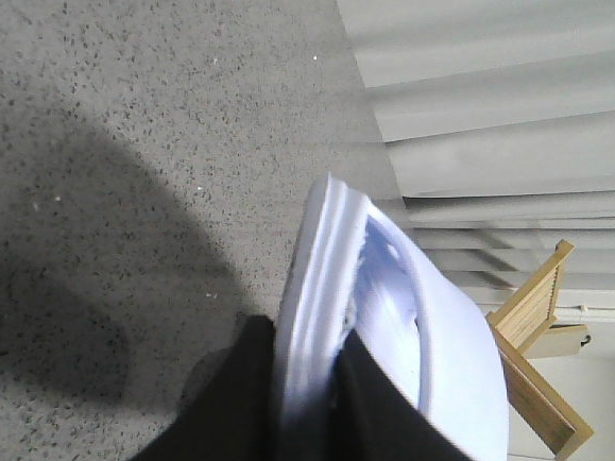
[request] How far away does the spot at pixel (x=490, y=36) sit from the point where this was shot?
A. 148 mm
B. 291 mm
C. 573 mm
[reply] C. 573 mm
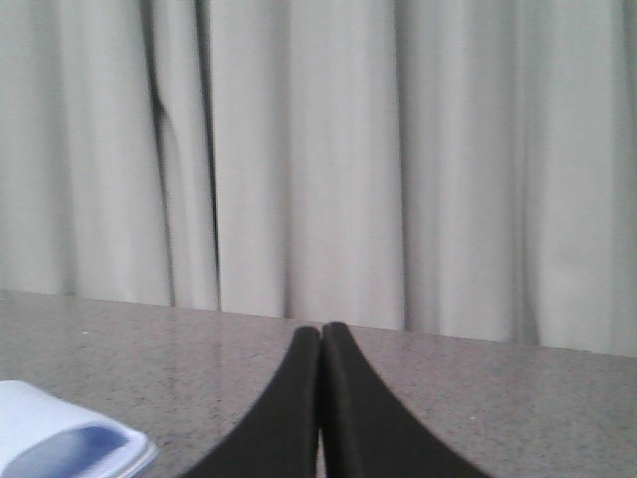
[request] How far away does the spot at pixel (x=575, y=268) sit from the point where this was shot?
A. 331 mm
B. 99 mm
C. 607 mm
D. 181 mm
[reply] C. 607 mm
